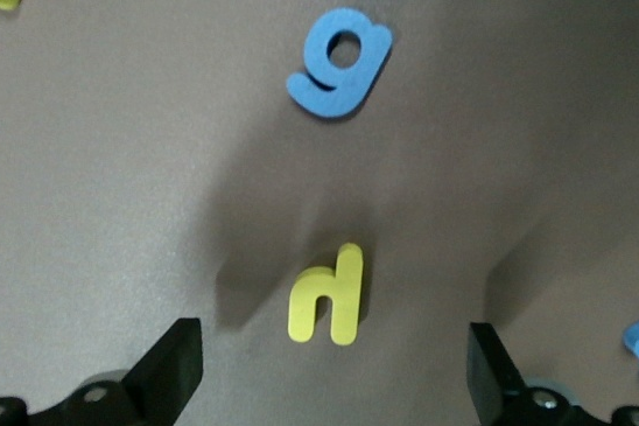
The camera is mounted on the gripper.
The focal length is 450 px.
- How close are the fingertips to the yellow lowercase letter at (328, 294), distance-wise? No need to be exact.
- 1 inch
